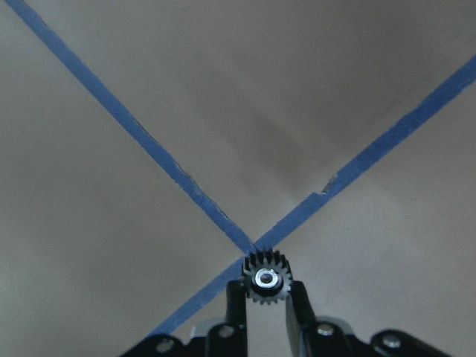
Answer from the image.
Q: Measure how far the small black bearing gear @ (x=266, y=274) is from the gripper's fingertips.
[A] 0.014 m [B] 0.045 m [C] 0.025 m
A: [A] 0.014 m
